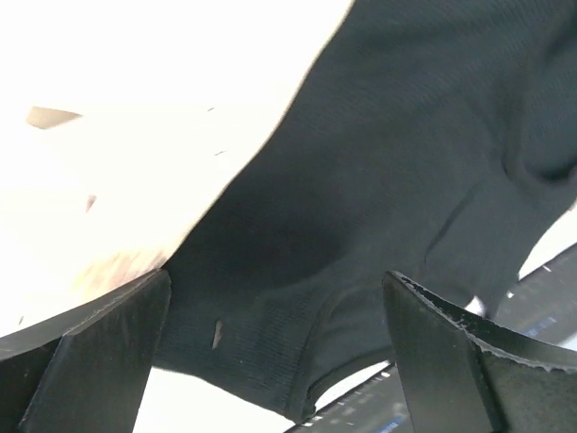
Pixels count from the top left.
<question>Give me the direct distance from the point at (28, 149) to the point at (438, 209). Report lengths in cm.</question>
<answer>16.9</answer>
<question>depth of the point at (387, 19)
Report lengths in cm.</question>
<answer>13.3</answer>
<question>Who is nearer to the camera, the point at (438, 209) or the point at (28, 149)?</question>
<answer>point at (28, 149)</answer>
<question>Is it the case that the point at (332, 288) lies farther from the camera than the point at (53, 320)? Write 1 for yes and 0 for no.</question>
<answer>1</answer>
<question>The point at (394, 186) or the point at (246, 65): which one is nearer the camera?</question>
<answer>point at (246, 65)</answer>
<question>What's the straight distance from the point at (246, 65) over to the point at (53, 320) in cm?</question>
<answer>9.6</answer>
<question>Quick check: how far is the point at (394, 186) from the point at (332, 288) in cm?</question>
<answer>5.7</answer>
